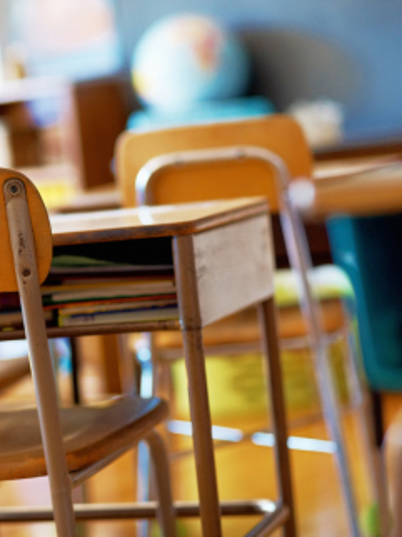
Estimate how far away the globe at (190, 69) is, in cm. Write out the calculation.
Edges: (130, 67), (249, 67)
Real size ≈ 35.7 cm
Apparent size = 249 − 130 = 119 px
Focal length ≈ 2050 px
Distance from the camera = focal length × real size ÷ apparent size = 2050 × 35.7 ÷ 119 = 615.0 cm
